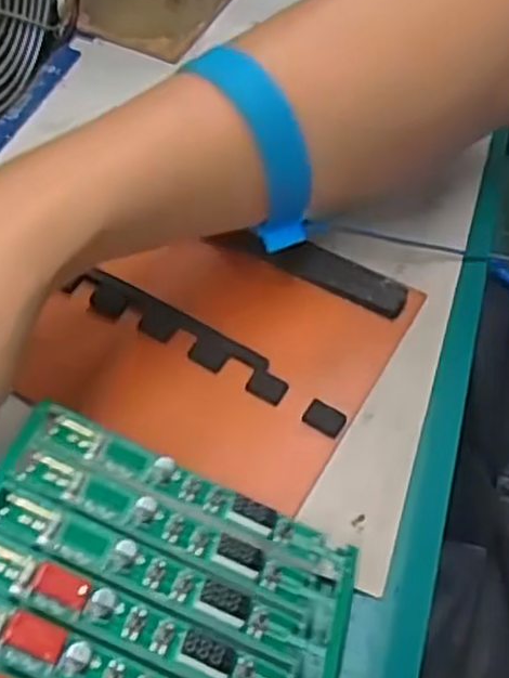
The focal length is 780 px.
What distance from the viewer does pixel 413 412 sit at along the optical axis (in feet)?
1.05

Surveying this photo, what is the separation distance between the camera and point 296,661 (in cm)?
24.3

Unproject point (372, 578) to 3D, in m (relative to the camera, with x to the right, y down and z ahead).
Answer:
(0.042, 0.086, 0.288)

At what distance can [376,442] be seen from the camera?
12.44 inches

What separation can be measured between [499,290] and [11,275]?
0.50 meters

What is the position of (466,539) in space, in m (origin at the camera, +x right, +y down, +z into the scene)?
(0.151, 0.143, 0.572)

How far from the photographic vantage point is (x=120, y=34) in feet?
1.44

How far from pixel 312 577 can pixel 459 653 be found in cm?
26.3

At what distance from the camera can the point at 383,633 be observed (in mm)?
282

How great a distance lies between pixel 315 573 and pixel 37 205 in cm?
14.9

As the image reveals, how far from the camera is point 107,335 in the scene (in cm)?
33.8

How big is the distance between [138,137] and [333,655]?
0.18 metres

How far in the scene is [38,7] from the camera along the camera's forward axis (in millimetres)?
407

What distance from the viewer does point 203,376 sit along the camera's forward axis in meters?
0.33

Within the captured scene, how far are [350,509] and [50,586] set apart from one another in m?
0.12

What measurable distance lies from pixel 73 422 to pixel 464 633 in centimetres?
32.3

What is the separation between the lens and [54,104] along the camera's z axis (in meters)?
0.42

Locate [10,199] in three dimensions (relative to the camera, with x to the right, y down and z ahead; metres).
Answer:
(-0.075, -0.043, 0.236)
